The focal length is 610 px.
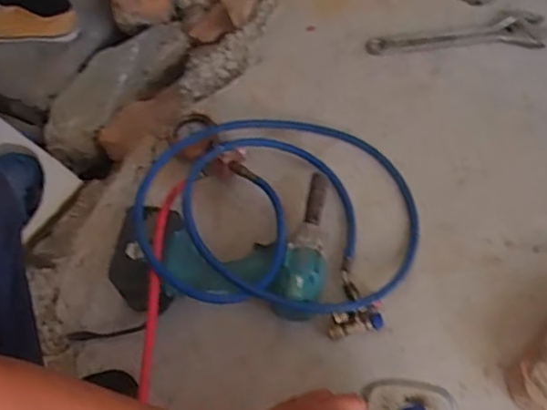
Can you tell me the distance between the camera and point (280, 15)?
3.589 feet

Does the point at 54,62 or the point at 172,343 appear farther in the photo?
the point at 54,62

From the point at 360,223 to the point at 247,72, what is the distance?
335 mm

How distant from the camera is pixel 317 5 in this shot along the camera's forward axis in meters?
1.087

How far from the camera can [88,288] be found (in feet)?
2.712

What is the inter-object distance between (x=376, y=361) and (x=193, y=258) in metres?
0.257

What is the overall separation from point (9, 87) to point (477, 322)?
41.93 inches

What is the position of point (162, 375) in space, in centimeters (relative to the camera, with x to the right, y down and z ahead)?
(-13.6, 21.0, 74.9)

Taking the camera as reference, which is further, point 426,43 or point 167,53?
point 167,53

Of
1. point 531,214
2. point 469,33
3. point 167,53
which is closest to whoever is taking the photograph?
point 531,214

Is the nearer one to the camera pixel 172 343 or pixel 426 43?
pixel 172 343

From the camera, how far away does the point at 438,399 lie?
0.573 metres

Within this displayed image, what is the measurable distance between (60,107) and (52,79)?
3.14 inches

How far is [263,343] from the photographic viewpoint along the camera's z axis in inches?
30.23

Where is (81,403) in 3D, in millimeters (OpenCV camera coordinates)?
(-125, 129, 396)

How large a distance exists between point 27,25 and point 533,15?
102.3cm

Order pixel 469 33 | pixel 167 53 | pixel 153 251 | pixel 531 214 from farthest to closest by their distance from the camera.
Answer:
pixel 167 53, pixel 469 33, pixel 531 214, pixel 153 251

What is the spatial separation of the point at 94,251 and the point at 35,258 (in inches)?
6.17

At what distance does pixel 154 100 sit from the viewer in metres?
1.136

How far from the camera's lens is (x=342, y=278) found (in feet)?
2.654

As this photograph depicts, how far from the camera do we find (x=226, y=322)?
0.772 m

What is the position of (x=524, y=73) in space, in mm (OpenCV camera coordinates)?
(384, -202, 943)

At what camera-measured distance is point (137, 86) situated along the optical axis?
1.176 metres
